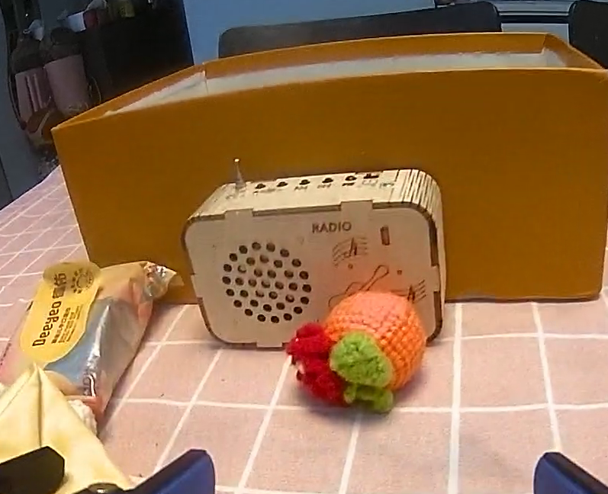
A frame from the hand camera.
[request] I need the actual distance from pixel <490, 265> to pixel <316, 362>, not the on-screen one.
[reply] 10.6cm
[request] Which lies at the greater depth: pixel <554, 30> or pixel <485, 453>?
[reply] pixel <554, 30>
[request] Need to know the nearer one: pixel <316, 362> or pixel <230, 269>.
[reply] pixel <316, 362>
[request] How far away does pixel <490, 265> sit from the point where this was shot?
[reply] 26.8cm
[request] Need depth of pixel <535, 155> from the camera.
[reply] 23.9cm
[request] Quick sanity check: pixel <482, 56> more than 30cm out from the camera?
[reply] yes
